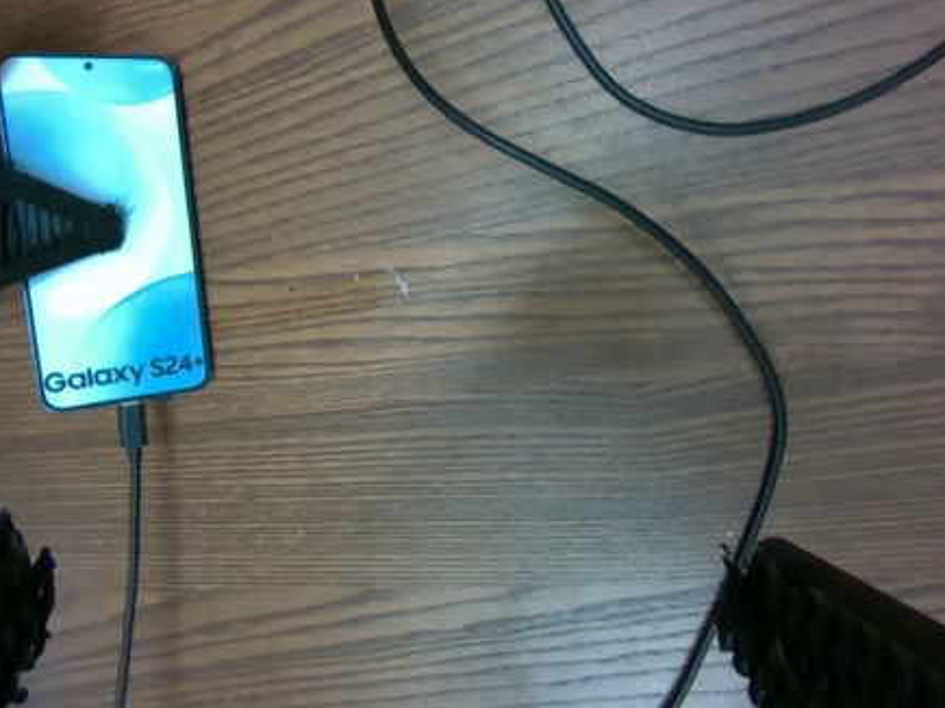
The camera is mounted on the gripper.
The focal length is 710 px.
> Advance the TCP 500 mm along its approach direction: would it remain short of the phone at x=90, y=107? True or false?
false
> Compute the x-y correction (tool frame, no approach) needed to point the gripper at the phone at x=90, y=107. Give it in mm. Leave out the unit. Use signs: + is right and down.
-146, -24
